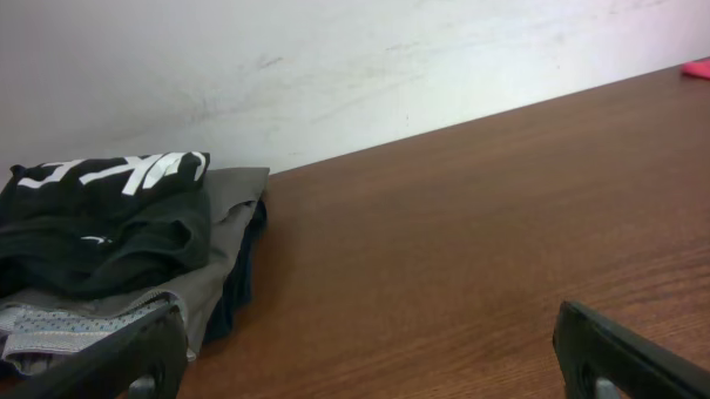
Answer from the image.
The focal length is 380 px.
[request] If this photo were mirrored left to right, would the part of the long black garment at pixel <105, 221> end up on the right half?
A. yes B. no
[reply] A
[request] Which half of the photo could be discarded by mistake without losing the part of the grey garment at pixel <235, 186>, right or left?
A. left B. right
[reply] B
